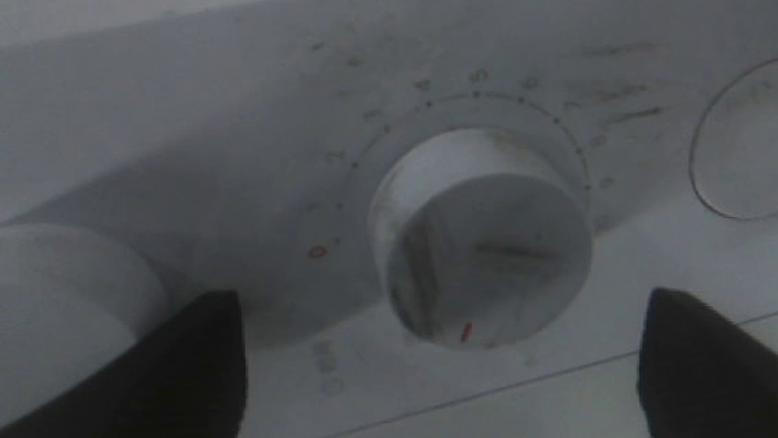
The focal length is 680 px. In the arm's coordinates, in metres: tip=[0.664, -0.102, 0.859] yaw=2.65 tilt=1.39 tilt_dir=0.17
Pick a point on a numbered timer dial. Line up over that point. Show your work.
Numbered timer dial: at (482, 239)
Going straight down, the gripper lands at: (464, 334)
Offset right in the picture ≈ -0.010 m (measured in the arm's xy plane; from this camera angle, the point appears right of the landing spot)
Offset up in the picture ≈ 0.015 m
Picture right, in the arm's axes = (cos(yaw), sin(yaw)) = (cos(2.65), sin(2.65)) = (-0.882, 0.472)
Picture up, in the arm's axes = (-sin(yaw), cos(yaw)) = (-0.472, -0.882)
Move = offset right × picture right + offset up × picture up = -0.010 × (-0.882, 0.472) + 0.015 × (-0.472, -0.882) = (0.002, -0.018) m
Goal = tip + move = (0.664, -0.102) + (0.002, -0.018) = (0.666, -0.120) m
Length of the move = √(0.002² + (-0.018)²) = 0.018 m
Already lined up (within 0.02 m)? 0.018 < 0.02, so yes
